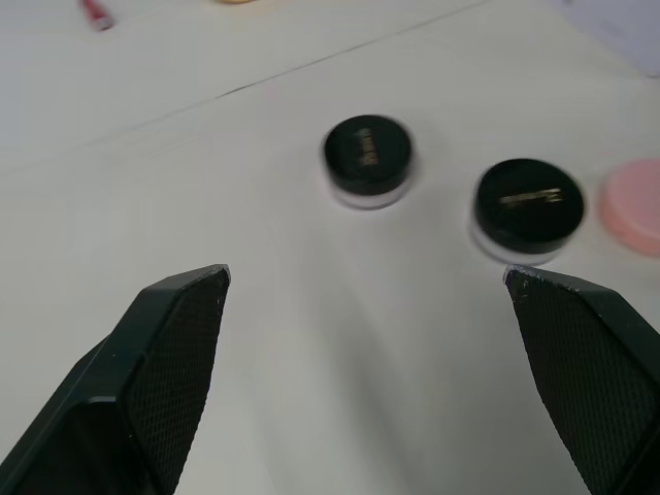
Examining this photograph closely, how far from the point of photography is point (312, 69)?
30.5 centimetres

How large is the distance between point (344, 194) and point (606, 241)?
0.449ft

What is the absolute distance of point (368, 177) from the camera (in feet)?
0.721

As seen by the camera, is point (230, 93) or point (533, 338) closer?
point (533, 338)

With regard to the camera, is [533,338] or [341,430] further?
[341,430]

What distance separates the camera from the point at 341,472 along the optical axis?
16.6 centimetres

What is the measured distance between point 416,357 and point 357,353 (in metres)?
0.027

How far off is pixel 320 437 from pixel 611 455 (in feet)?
0.429

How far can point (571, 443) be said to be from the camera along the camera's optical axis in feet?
0.241

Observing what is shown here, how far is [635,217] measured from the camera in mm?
197

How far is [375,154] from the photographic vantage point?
225 millimetres

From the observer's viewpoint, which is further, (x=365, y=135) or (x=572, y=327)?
(x=365, y=135)

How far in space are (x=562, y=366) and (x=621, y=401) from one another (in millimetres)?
15

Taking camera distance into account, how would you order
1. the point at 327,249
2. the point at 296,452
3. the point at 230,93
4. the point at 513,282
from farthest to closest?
the point at 230,93
the point at 327,249
the point at 296,452
the point at 513,282

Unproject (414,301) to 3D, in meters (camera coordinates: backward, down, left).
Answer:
(-0.200, 0.028, -0.041)

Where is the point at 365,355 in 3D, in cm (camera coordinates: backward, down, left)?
(-19.1, 5.2, -1.7)

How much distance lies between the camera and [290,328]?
0.203 meters

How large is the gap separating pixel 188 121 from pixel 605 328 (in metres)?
0.295

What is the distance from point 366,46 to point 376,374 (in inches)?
9.68

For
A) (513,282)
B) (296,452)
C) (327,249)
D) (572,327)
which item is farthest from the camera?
(327,249)

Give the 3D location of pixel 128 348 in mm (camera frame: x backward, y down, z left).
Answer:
(-61, 16, 30)

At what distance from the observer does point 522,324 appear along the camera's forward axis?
0.305 feet

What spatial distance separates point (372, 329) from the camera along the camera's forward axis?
7.75 inches
